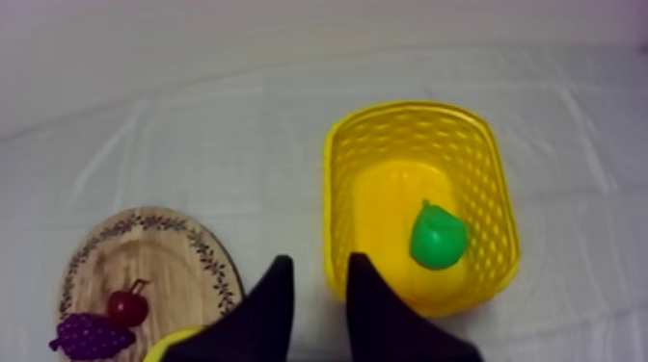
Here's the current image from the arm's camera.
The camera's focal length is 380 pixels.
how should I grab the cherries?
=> Pinch the round red part gently and keep clear of the thin stem.
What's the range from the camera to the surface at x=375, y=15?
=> 20.6 in.
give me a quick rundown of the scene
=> A yellow basket with a green pear-shaped toy inside sits on a pale covered surface. To the lower left is a round wooden board with a decorated rim, holding toy purple grapes, red cherries and a partly hidden yellow item. Dark gripper fingers show at the bottom edge.
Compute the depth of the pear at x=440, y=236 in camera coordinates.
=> 15.3 in.
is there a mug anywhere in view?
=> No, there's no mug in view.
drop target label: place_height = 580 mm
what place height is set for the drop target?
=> 580 mm
